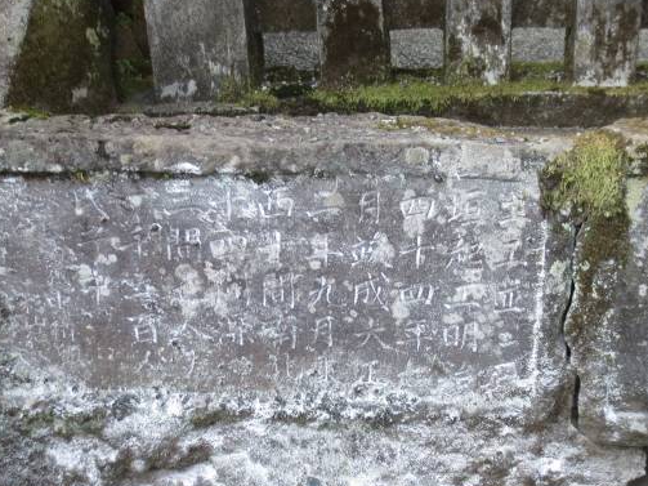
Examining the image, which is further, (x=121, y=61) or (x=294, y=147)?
(x=121, y=61)

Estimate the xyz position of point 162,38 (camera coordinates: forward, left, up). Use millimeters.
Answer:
(3033, 571, 737)

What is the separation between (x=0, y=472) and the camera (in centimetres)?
267

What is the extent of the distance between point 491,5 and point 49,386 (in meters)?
1.94

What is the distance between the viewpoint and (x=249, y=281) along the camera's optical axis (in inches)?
97.1

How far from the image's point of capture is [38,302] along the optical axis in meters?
2.56

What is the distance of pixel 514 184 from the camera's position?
2.27 m

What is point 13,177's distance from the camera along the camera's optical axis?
2.44 m

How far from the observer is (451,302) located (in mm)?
2405

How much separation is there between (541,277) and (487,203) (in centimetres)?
28

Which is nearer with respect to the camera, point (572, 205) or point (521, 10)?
point (572, 205)

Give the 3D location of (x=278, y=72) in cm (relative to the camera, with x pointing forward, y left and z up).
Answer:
(316, 17, 65)

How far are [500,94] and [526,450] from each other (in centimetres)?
125

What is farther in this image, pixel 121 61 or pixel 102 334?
pixel 121 61

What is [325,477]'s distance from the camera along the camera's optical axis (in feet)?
8.57

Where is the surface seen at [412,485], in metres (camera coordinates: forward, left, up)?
(2.59, -0.29, -0.77)

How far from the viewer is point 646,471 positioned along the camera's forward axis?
2589 mm

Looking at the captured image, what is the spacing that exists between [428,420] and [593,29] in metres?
1.51

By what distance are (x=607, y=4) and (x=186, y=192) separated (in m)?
1.61

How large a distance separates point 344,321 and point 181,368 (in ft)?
1.74

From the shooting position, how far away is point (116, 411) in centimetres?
264
